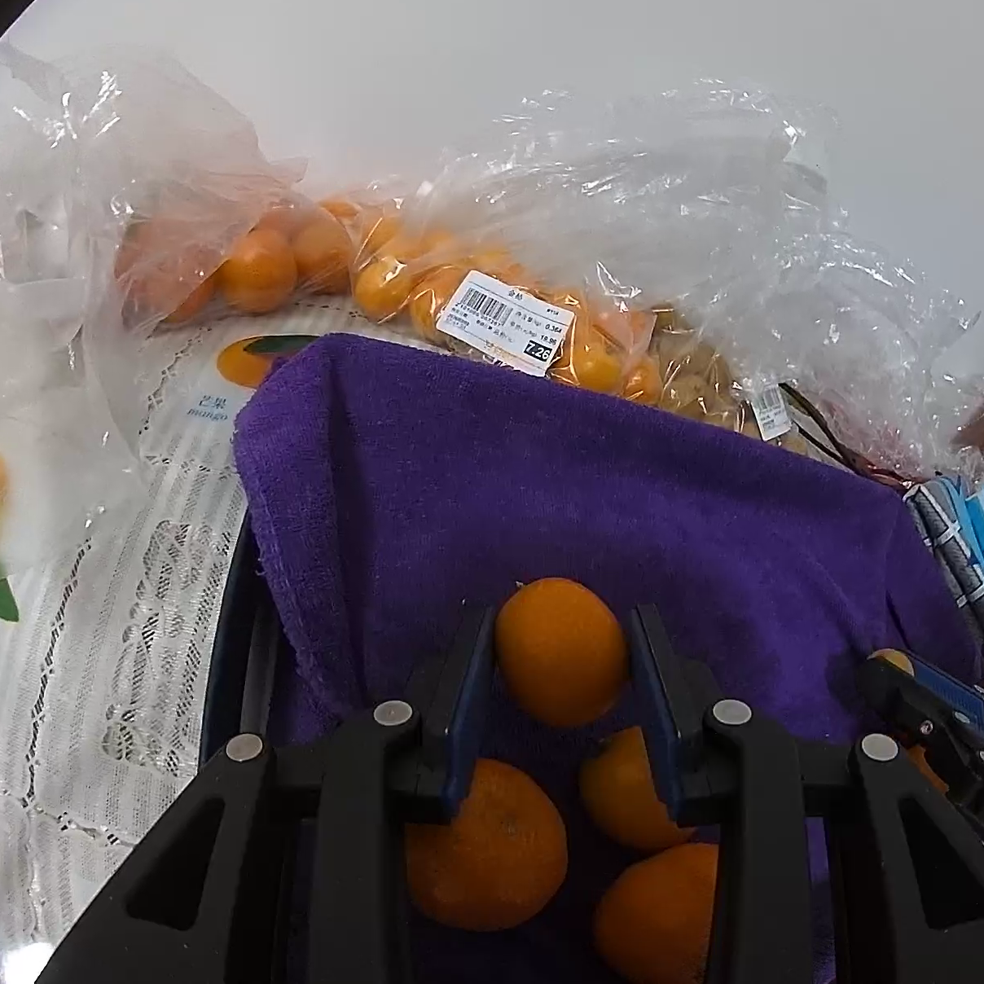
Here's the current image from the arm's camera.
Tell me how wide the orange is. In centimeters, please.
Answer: About 3.3 centimeters.
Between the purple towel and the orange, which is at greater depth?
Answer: The purple towel.
